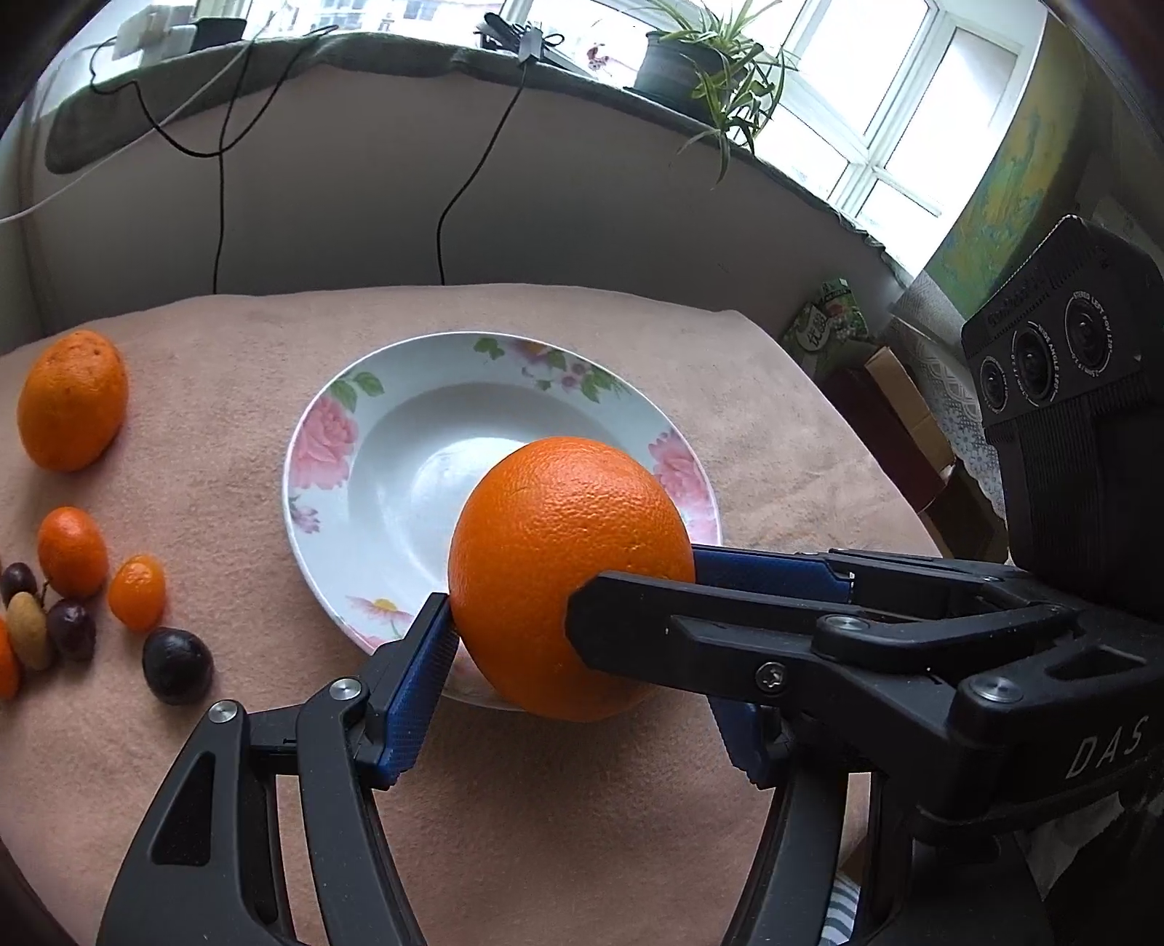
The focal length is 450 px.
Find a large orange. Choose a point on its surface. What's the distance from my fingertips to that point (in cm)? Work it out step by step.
Where the fingertips would meet: at (572, 600), depth: about 13.1 cm
Large orange: at (564, 510), depth: about 9.3 cm
Ahead = object depth - fingertip depth = 9.3 - 13.1 = -3.8 cm
Right of the fingertips: about -0.2 cm
Down from the fingertips: about -2.9 cm
Straight-line distance = sqrt(ahead^2 + right^2 + down^2) = sqrt((-3.8)^2 + (-0.2)^2 + (-2.9)^2) = 4.8 cm
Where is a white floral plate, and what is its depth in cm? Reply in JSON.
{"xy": [390, 451], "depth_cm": 17.8}
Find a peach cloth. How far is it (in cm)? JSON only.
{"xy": [527, 829], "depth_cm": 11.1}
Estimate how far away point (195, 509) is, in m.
0.136
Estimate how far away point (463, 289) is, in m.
0.300
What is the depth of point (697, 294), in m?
0.608
